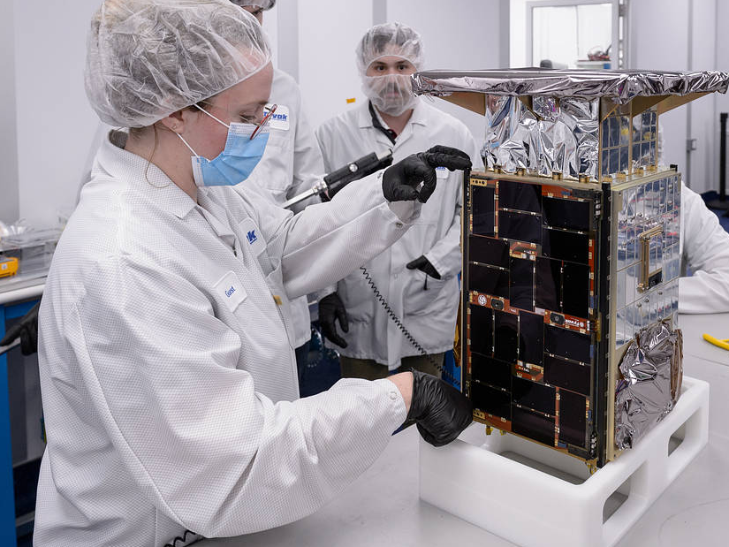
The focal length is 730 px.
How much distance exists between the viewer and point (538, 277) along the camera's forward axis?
1021 mm

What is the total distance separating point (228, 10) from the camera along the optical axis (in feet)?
3.64

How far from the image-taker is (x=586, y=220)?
3.11 ft

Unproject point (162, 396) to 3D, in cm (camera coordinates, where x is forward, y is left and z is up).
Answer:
(90, 25, -15)

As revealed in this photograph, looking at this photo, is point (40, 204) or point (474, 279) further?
point (40, 204)

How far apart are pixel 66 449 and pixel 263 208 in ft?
1.96

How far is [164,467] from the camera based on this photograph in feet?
3.01

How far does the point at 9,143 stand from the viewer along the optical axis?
2614 millimetres

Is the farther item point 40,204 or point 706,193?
point 706,193

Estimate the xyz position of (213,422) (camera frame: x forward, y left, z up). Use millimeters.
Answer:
(915, 188, -187)

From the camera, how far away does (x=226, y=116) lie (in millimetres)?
1133

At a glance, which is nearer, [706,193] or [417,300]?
[417,300]

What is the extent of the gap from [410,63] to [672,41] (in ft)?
16.5

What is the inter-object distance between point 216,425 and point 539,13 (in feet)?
18.3

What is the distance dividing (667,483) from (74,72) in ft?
8.17

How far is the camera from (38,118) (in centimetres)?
269

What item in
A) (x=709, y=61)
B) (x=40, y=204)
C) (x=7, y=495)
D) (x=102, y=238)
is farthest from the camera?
(x=709, y=61)

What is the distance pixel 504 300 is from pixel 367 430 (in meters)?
0.28

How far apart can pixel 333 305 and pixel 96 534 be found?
4.40ft

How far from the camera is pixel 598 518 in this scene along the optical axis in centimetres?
95

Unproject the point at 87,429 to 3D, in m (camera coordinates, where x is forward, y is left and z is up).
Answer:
(1.05, 0.39, -0.22)

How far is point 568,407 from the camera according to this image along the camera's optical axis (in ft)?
3.36

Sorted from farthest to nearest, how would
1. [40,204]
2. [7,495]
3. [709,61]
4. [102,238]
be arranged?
[709,61] > [40,204] > [7,495] > [102,238]
